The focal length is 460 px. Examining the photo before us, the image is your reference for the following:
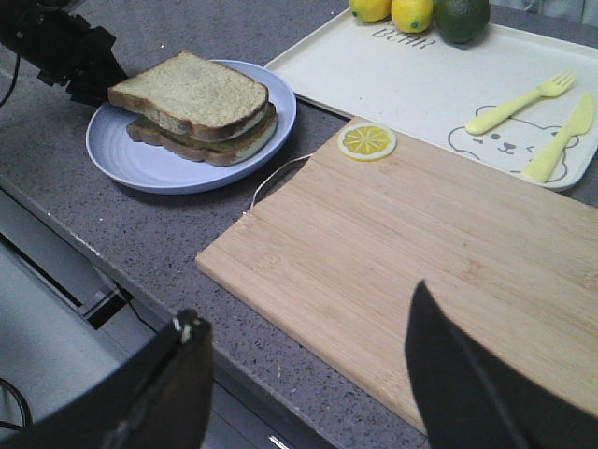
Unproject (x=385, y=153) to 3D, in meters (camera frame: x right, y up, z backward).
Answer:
(0.086, 0.058, -0.445)

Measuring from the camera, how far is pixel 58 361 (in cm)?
131.5

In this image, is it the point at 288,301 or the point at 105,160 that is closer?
the point at 288,301

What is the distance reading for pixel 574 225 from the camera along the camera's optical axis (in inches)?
14.73

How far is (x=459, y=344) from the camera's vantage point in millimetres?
89

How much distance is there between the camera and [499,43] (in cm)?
59.8

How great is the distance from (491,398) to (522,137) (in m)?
0.460

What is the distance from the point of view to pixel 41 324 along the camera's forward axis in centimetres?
140.7

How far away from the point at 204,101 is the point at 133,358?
40.2 centimetres

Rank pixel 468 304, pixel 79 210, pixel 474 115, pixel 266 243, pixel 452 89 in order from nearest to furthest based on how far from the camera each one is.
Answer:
pixel 468 304 < pixel 266 243 < pixel 79 210 < pixel 474 115 < pixel 452 89

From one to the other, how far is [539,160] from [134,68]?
51.2cm

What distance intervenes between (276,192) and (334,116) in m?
0.150

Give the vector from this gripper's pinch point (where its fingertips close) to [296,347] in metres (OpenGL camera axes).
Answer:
(-0.003, -0.066, -0.221)

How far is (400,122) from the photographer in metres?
0.506

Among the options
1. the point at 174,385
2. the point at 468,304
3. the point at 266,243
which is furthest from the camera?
the point at 266,243

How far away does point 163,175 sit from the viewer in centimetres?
47.3

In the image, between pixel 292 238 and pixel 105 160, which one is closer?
pixel 292 238

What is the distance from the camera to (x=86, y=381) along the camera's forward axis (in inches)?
49.76

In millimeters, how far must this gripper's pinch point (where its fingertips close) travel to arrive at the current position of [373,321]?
226

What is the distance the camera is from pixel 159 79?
488mm

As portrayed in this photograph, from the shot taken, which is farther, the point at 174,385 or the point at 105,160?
the point at 105,160

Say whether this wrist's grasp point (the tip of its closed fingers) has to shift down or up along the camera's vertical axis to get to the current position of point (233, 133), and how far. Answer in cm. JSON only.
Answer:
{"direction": "up", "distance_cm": 11.0}

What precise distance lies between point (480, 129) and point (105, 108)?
1.336 feet

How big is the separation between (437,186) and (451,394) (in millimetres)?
351

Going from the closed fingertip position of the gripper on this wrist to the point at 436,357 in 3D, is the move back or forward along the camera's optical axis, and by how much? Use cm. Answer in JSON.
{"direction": "back", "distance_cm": 2.4}

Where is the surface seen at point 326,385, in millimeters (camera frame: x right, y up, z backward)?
(21, -118, -317)

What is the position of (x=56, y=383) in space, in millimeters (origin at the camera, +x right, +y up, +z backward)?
(-656, -466, -1271)
